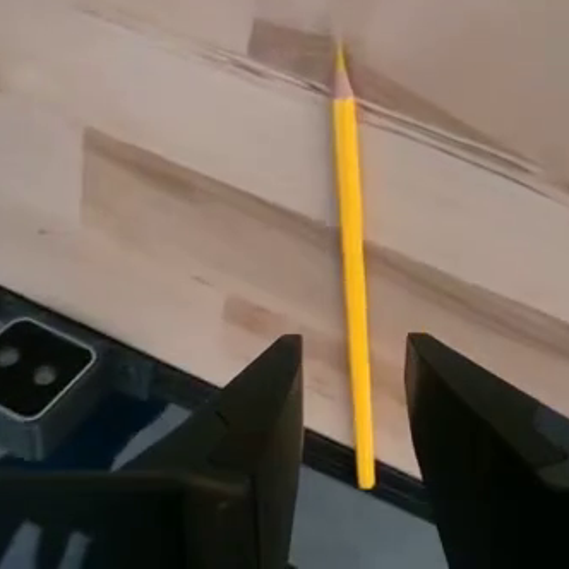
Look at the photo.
Point the gripper at the pencil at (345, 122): going by the camera picture, up or down? Format: JSON
Answer:
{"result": "up"}
Please estimate how far the pencil lies ahead of the gripper tips along its pointing axis. Report lengths in inches. A rough figure will do. Format: JSON
Answer:
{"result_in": 3}
